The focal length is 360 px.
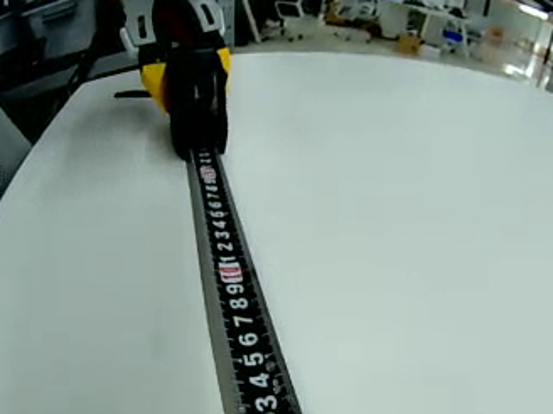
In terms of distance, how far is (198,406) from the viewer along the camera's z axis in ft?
0.42

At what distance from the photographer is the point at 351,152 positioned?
0.952ft

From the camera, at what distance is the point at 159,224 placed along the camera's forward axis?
8.54 inches

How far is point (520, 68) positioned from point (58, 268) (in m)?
5.41

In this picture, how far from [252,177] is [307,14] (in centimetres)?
509.8

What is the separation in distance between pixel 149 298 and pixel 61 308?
0.171ft

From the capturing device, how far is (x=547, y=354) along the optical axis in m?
0.14

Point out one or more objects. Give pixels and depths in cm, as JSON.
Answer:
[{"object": "blade", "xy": [243, 320], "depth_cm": 15.3}]

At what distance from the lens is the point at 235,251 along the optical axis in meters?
0.19

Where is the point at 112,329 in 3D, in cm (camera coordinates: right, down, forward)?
(-8.2, 5.7, 15.5)

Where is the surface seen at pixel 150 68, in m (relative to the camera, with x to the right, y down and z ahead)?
(-0.118, -0.136, 0.308)

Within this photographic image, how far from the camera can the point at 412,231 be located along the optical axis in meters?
0.22

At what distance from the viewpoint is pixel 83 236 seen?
0.679 ft

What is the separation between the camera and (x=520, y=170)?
300mm

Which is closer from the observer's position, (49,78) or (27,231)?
(27,231)

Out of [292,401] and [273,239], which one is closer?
[292,401]

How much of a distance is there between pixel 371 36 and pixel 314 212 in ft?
15.53

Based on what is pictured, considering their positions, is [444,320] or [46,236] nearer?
[444,320]
